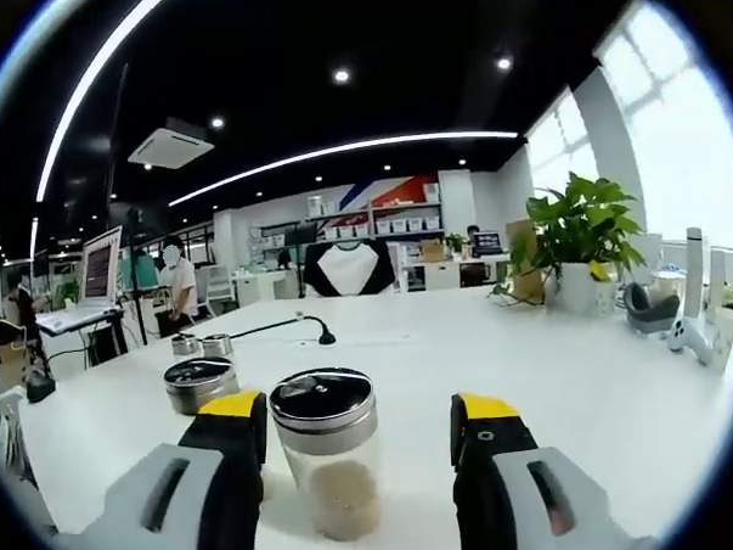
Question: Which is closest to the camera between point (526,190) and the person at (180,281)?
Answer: The person at (180,281)

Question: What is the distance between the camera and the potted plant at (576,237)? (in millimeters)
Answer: 465 millimeters

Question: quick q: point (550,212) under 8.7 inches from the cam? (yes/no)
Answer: No

